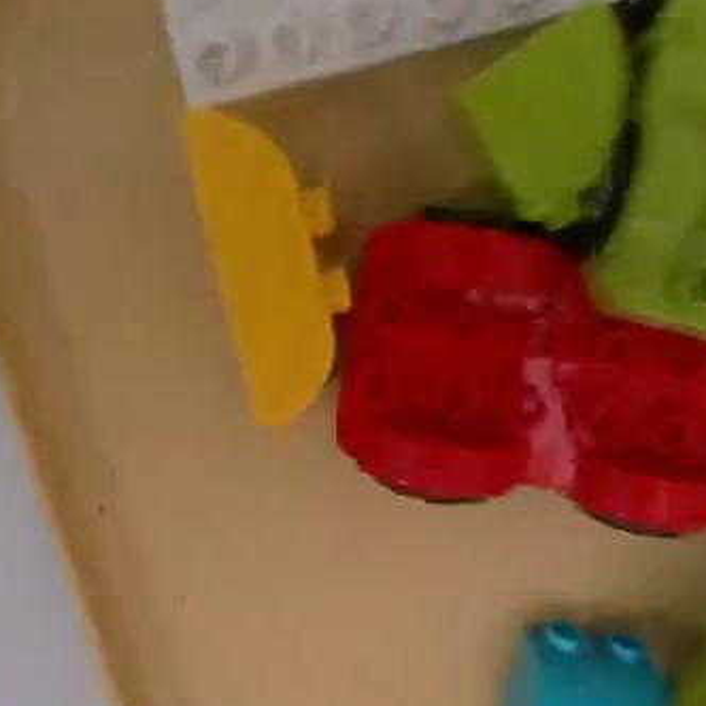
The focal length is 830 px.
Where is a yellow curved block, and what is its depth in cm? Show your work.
Pixel: (264, 222)
Opposite edges: (242, 123), (315, 396)
Apparent size = √((315 − 242)² + (396 − 123)²) = 283 px
True size ≈ 5.6 cm
Depth = focal length × true size ÷ apparent size = 830 × 5.6 ÷ 283 = 16.4 cm
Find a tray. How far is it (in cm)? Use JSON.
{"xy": [307, 626], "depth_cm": 21.5}
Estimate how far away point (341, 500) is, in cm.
20.8
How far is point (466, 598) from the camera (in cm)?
21.4
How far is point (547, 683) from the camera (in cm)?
19.8
